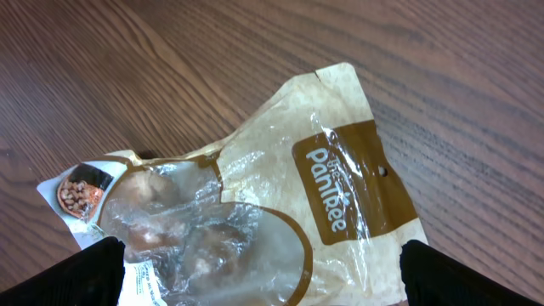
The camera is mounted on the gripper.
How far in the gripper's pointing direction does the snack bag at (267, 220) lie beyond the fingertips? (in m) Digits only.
0.062
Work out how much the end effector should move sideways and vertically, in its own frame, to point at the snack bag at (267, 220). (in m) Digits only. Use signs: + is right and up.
[-0.002, -0.036]
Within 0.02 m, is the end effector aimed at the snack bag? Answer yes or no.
No
